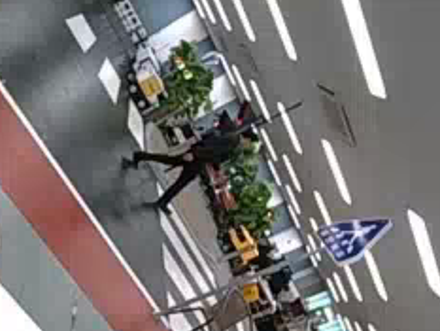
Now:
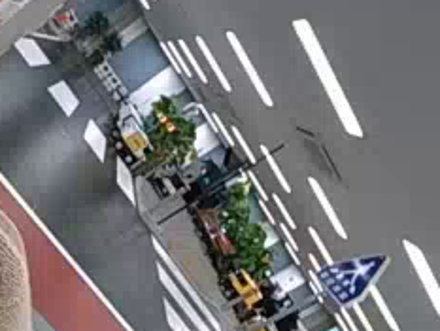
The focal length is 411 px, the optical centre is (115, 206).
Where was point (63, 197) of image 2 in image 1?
[74, 135]
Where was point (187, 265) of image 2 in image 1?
[189, 216]
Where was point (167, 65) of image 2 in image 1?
[191, 8]
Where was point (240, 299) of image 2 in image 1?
[237, 254]
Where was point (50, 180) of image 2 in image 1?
[62, 116]
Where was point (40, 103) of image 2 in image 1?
[57, 34]
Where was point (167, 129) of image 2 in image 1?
[183, 76]
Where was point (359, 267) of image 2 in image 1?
[359, 229]
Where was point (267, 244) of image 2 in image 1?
[270, 204]
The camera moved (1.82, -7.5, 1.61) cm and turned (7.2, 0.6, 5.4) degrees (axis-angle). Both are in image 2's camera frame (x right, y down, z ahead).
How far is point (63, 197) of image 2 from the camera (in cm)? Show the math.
Same point in image 1: (74, 135)
Lens distortion: small
Corrected for the turn = (74, 135) rotated by (-7.2, -0.6, -5.4) degrees = (66, 192)
Disparity in y = 192 - 197 = -5 px, too small to triangulate
Depth ≈ 403.1 cm
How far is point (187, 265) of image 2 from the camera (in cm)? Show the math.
Same point in image 1: (189, 216)
Lens distortion: small
Corrected for the turn = (189, 216) rotated by (-7.2, -0.6, -5.4) degrees = (188, 261)
Disparity in y = 261 - 265 = -4 px, too small to triangulate
Depth ≈ 771.9 cm
